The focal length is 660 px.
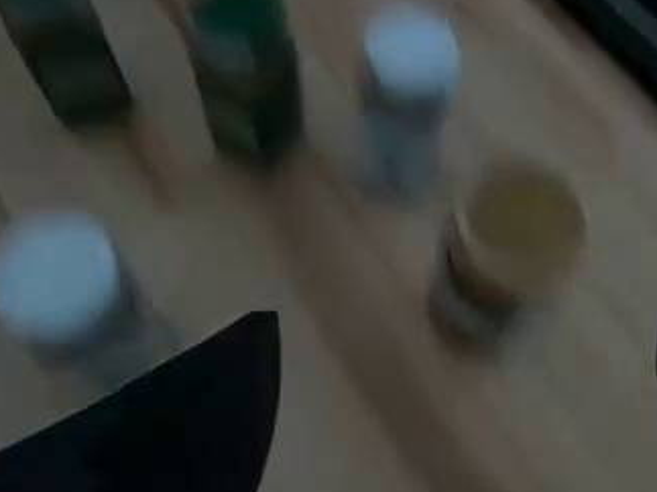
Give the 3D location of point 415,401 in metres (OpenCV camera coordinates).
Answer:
(0.046, 0.081, 0.342)

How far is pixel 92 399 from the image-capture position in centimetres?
34.6

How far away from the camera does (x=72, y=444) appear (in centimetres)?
6.8

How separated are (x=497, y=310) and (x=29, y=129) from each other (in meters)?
0.302

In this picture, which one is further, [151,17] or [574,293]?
[151,17]

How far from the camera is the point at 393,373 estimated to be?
34.9 cm

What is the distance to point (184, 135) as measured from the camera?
41.8cm

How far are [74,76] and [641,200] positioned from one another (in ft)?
1.120

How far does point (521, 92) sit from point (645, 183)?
0.336 feet

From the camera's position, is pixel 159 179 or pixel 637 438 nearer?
pixel 637 438

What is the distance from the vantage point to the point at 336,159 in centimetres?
40.9

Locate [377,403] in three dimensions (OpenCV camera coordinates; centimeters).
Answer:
(2.6, 8.1, 34.2)

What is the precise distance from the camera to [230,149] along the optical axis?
0.401m

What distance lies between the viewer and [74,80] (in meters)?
0.379

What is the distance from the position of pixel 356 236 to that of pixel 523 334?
0.361 feet

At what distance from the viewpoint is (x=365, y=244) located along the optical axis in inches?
15.08

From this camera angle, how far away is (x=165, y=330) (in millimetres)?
359

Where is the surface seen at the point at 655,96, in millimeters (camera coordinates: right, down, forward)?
(228, -104, 430)

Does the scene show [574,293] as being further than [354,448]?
Yes

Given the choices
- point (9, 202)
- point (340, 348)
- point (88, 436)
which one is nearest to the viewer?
point (88, 436)

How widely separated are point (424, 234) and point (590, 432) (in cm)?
14.2

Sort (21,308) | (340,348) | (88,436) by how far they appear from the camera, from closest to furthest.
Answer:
1. (88,436)
2. (21,308)
3. (340,348)

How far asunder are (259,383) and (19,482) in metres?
0.039
